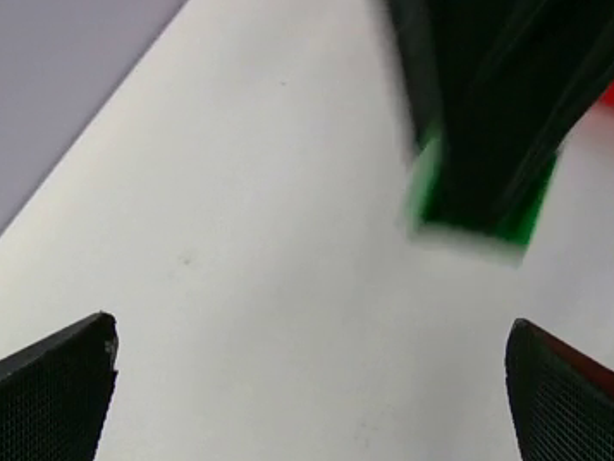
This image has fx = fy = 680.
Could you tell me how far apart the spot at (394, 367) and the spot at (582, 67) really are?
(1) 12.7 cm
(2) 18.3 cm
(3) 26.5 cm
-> (3)
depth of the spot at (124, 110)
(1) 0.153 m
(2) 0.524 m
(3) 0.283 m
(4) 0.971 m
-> (2)
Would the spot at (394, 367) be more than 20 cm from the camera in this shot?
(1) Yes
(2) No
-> (1)
